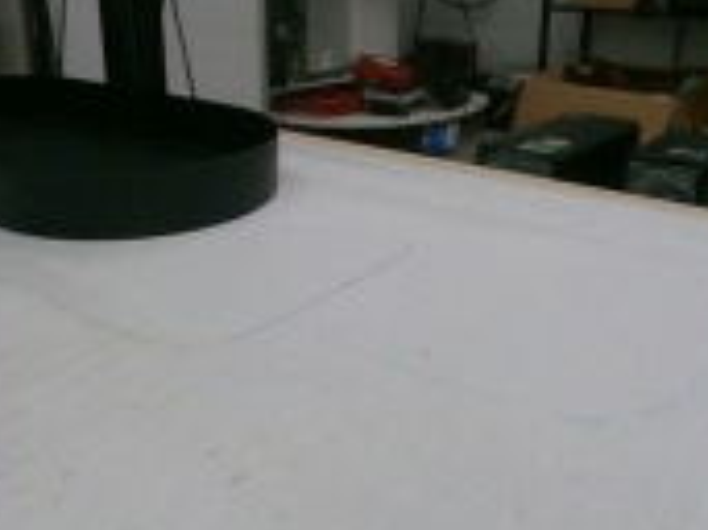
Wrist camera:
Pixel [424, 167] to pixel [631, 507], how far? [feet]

About 1.0 feet, straight-line.

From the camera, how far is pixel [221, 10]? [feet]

Its depth is about 7.7 feet.

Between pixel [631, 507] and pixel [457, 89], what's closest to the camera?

It's pixel [631, 507].

